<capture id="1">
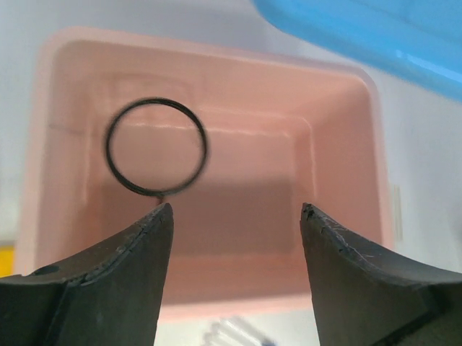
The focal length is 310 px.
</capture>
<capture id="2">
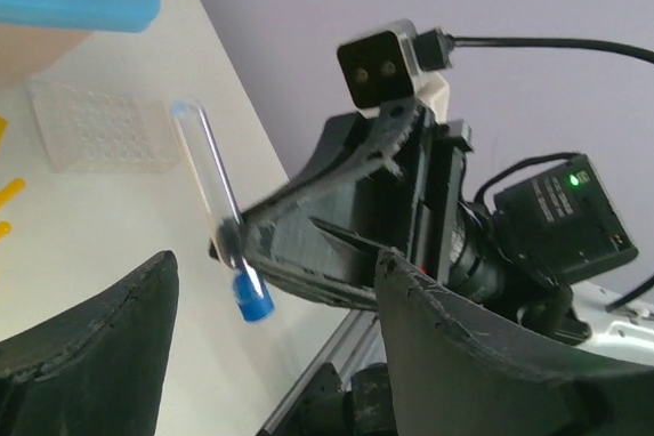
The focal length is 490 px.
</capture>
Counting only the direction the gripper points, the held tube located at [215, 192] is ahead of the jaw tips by 3.0 centimetres.
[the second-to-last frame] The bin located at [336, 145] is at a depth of 33.9 centimetres.
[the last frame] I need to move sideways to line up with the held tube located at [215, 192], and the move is 2.1 centimetres left.
